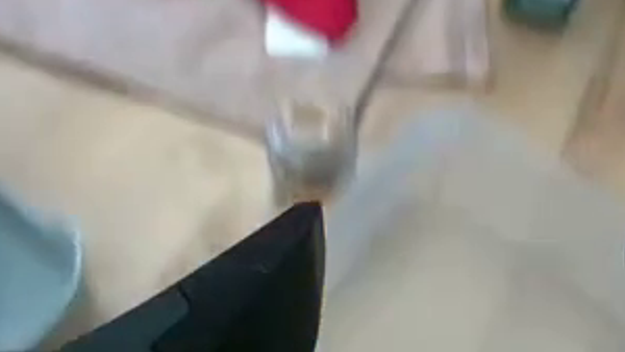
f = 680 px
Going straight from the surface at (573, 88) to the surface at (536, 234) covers 0.100 m.
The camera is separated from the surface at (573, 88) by 0.377 m.
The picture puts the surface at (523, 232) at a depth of 0.334 m.
